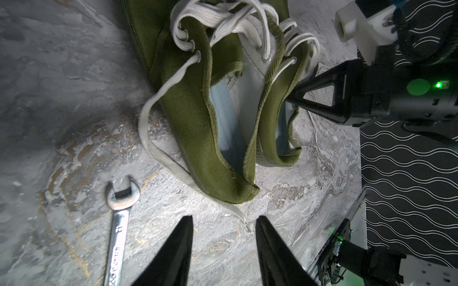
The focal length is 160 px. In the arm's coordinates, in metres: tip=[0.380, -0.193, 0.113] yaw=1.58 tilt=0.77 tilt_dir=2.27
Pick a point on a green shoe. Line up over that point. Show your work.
Green shoe: at (221, 75)
Going straight down, the gripper lands at: (170, 183)
Gap right in the picture ≈ 0.015 m
Gap up in the picture ≈ 0.093 m
Picture right, in the arm's axes = (cos(yaw), sin(yaw)) = (cos(1.58), sin(1.58)) = (-0.009, 1.000)
Picture up, in the arm's axes = (-sin(yaw), cos(yaw)) = (-1.000, -0.009)
Move = gap right * picture right + gap up * picture up = 0.015 * (-0.009, 1.000) + 0.093 * (-1.000, -0.009) = (-0.093, 0.014) m
Target = tip + move = (0.380, -0.193) + (-0.093, 0.014) = (0.287, -0.179) m
Distance to move = sqrt((-0.093)^2 + 0.014^2) = 0.094 m
Lined up before the move (within 0.02 m)? 0.094 >= 0.02, so no
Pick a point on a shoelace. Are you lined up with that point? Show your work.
Shoelace: at (215, 17)
Going straight down, the gripper lands at: (170, 183)
Gap right in the picture ≈ 0.006 m
Gap up in the picture ≈ 0.129 m
Picture right, in the arm's axes = (cos(yaw), sin(yaw)) = (cos(1.58), sin(1.58)) = (-0.009, 1.000)
Picture up, in the arm's axes = (-sin(yaw), cos(yaw)) = (-1.000, -0.009)
Move = gap right * picture right + gap up * picture up = 0.006 * (-0.009, 1.000) + 0.129 * (-1.000, -0.009) = (-0.129, 0.005) m
Target = tip + move = (0.380, -0.193) + (-0.129, 0.005) = (0.251, -0.188) m
Distance to move = sqrt((-0.129)^2 + 0.005^2) = 0.129 m
Lined up (within 0.02 m)? 0.129 >= 0.02, so no
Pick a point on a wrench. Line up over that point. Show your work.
Wrench: at (118, 204)
Going straight down, the gripper lands at: (170, 183)
Gap right in the picture ≈ -0.049 m
Gap up in the picture ≈ -0.008 m
Picture right, in the arm's axes = (cos(yaw), sin(yaw)) = (cos(1.58), sin(1.58)) = (-0.009, 1.000)
Picture up, in the arm's axes = (-sin(yaw), cos(yaw)) = (-1.000, -0.009)
Move = gap right * picture right + gap up * picture up = -0.049 * (-0.009, 1.000) + (-0.008) * (-1.000, -0.009) = (0.008, -0.049) m
Target = tip + move = (0.380, -0.193) + (0.008, -0.049) = (0.388, -0.242) m
Distance to move = sqrt(0.008^2 + (-0.049)^2) = 0.050 m
Lined up before the move (within 0.02 m)? 0.050 >= 0.02, so no
